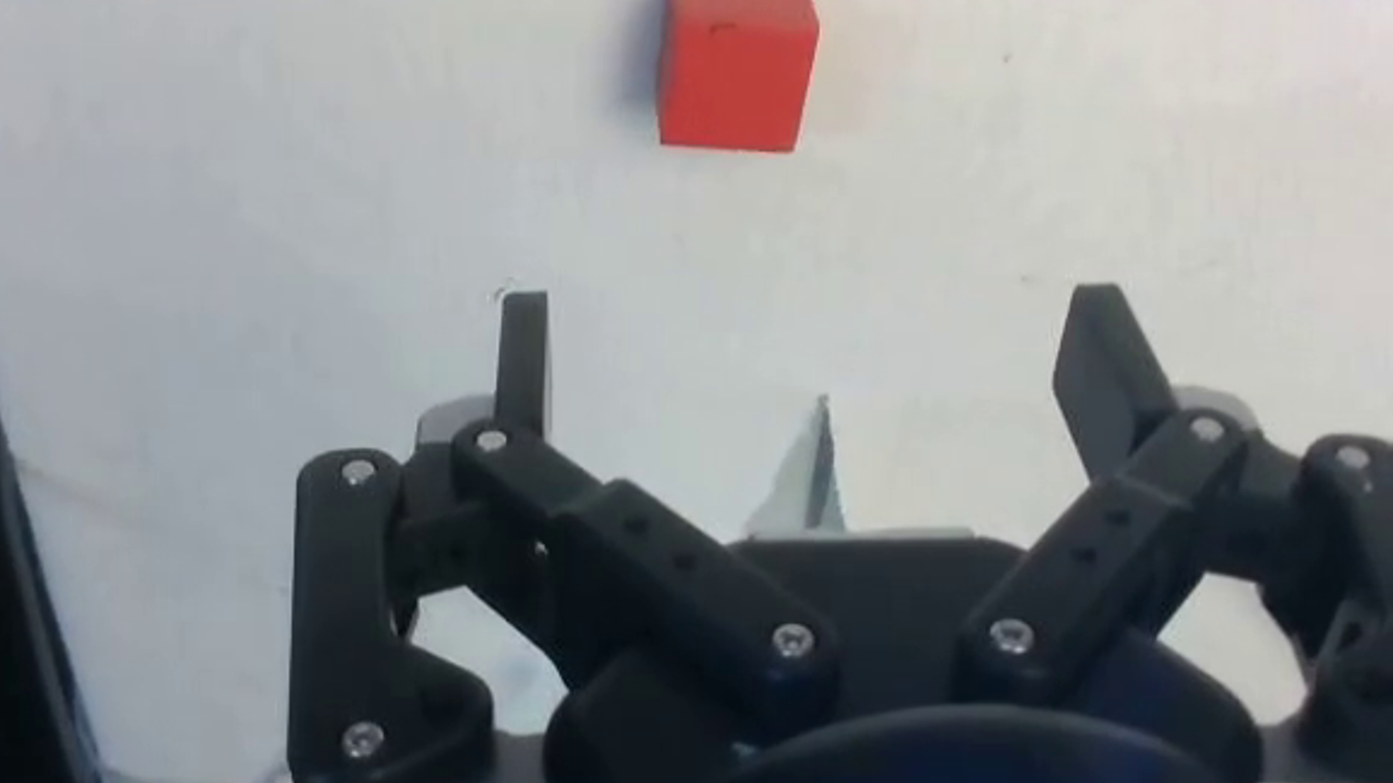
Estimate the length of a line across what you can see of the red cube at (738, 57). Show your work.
Real size ≈ 5.6 cm
Edges: (659, 52), (812, 63)
Apparent size = sqrt((812 - 659)^2 + (63 - 52)^2) = 153 px
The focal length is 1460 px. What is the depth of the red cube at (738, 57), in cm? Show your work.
Distance = focal length * real size / apparent size = 1460 * 5.6 / 153 = 53.4 cm
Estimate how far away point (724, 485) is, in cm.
71.1
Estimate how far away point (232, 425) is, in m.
0.68
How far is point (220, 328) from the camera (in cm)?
64.4
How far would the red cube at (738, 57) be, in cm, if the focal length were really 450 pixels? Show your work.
Distance = focal length * real size / apparent size = 450 * 5.6 / 153 = 16.5 cm
